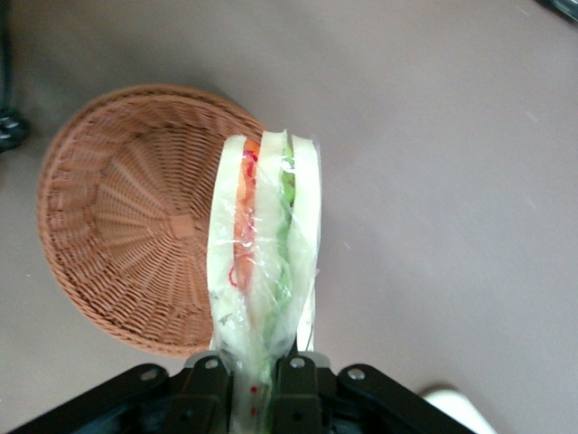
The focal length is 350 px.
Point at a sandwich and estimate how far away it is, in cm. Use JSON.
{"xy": [265, 262], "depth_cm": 12.6}
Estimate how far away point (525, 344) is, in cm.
42.3
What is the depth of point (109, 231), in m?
0.41
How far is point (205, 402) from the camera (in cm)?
8.9
